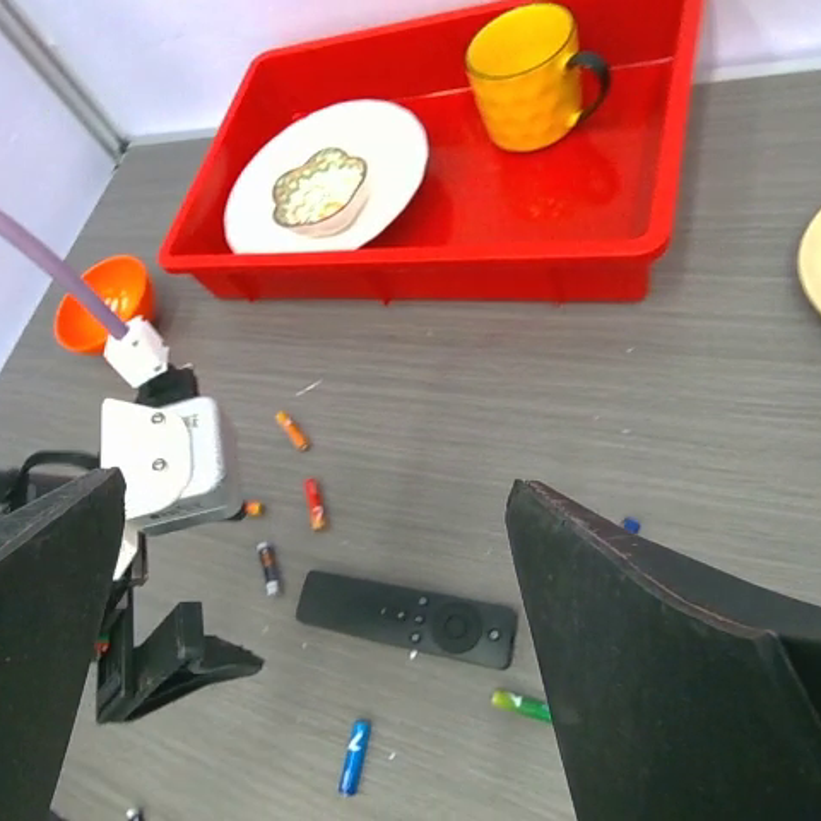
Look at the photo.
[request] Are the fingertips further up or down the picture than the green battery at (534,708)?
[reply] Up
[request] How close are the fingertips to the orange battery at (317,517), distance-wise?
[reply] 14.2 inches
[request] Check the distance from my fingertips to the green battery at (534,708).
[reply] 12.2 inches
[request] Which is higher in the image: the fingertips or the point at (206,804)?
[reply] The fingertips
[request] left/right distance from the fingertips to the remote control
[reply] Right by 2.8 inches
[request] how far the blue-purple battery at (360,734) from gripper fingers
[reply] 13.0 inches
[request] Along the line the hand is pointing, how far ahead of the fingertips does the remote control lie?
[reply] 3.5 inches
